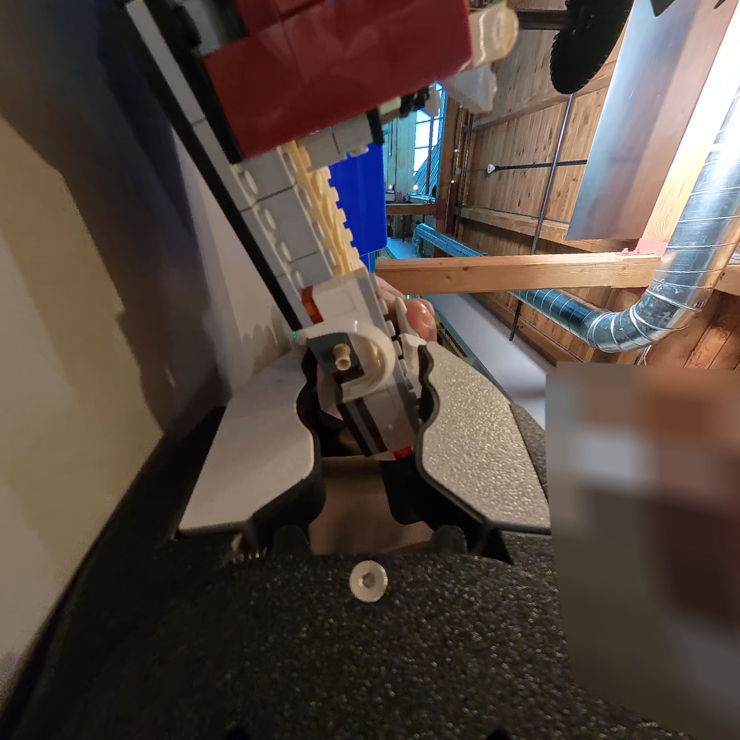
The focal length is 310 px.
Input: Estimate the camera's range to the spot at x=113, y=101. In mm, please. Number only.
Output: 72
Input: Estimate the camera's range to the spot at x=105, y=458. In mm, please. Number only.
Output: 63
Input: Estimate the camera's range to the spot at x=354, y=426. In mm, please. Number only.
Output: 112
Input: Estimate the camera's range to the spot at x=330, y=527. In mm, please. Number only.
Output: 311
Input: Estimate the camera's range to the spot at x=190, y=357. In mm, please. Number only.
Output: 100
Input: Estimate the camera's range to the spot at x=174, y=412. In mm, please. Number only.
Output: 89
